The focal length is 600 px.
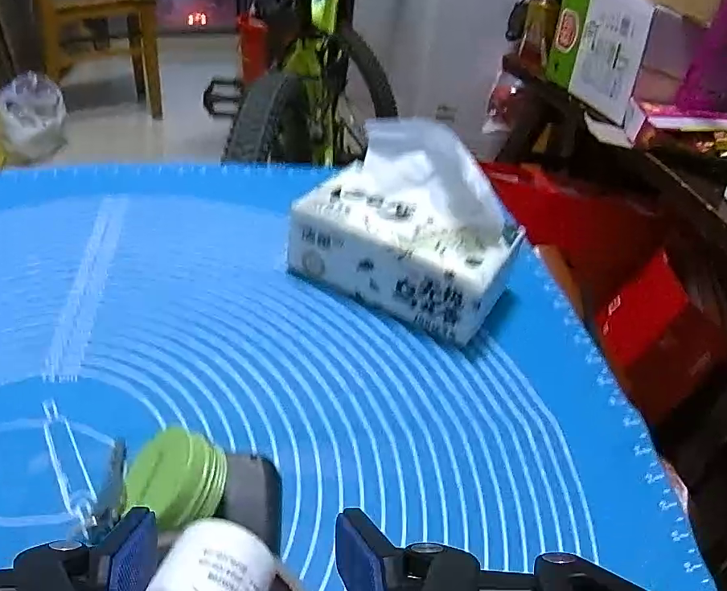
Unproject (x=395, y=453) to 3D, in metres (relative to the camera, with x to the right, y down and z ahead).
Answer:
(0.017, 0.077, 0.289)

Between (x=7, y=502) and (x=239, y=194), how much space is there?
0.319 metres

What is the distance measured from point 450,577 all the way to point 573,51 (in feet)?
3.417

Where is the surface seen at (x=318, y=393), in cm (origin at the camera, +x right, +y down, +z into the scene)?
(-2.3, 5.2, 31.4)

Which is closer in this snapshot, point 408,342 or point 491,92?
point 408,342

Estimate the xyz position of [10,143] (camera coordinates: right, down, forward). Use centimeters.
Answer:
(-94.1, -45.4, 141.4)

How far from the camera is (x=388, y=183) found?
397 millimetres

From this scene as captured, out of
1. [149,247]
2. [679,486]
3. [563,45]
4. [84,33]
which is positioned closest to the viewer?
[149,247]

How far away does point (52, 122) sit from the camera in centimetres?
149.8

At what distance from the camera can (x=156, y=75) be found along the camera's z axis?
5.852 ft

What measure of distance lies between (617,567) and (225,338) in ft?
0.808

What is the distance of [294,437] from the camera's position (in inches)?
11.30

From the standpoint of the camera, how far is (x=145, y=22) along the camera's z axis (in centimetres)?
169.8

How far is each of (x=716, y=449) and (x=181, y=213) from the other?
0.651 meters

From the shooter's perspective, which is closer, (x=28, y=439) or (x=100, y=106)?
(x=28, y=439)

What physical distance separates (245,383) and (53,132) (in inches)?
60.90

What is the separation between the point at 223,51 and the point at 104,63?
601 millimetres

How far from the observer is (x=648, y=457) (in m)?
0.315

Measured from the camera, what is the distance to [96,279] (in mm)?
368

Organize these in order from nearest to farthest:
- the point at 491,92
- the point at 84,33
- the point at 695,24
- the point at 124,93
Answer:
the point at 695,24, the point at 491,92, the point at 84,33, the point at 124,93

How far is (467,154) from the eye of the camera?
36.0 cm

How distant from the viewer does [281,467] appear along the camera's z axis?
27.0 centimetres

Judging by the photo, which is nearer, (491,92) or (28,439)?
(28,439)
